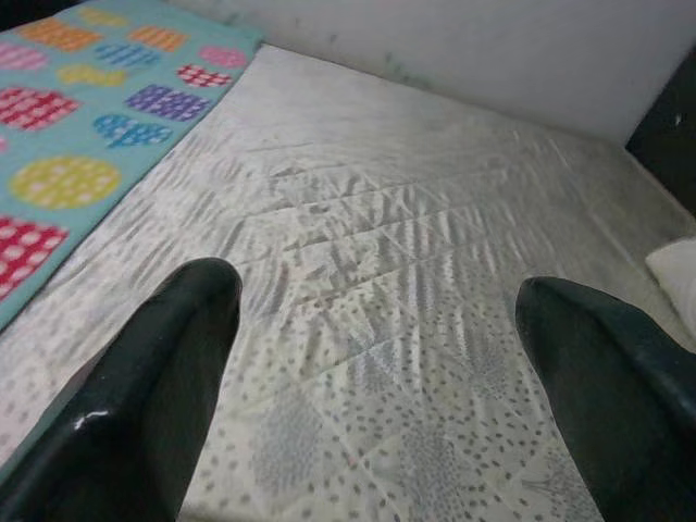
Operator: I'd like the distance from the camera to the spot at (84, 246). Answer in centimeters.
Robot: Approximately 53.8 centimeters.
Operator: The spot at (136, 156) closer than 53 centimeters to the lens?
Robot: No.
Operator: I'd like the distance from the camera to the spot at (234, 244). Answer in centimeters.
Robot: Approximately 60.8 centimeters.
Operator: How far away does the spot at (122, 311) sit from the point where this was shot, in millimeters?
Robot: Approximately 480 millimeters.
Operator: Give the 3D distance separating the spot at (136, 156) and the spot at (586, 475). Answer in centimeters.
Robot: Approximately 77.3 centimeters.
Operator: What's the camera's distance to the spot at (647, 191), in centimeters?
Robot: Approximately 119.7 centimeters.
